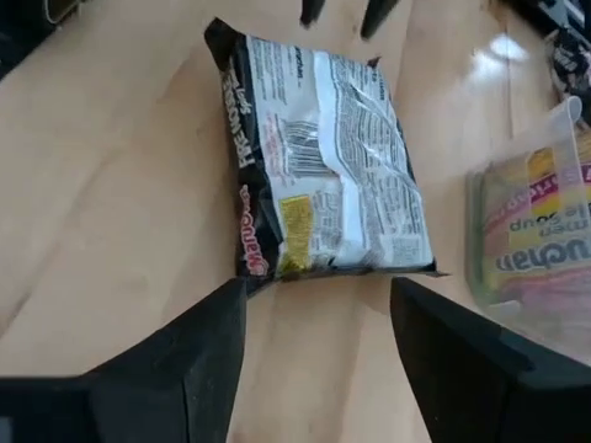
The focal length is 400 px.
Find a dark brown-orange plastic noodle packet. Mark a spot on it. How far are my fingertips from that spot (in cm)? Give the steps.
Where the fingertips would meet: pixel (325, 294), depth ≈ 10.9 cm
Dark brown-orange plastic noodle packet: pixel (330, 213), depth ≈ 17.7 cm
Forward = object depth - fingertip depth = 17.7 - 10.9 = 6.8 cm
Right of the fingertips ≈ 0.9 cm
Down from the fingertips ≈ -2.4 cm
Total distance = √(forward² + right² + down²) = √(6.8² + 0.9² + (-2.4)²) = 7.3 cm
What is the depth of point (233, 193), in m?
0.20
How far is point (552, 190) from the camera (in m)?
0.23
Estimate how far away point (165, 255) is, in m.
0.17
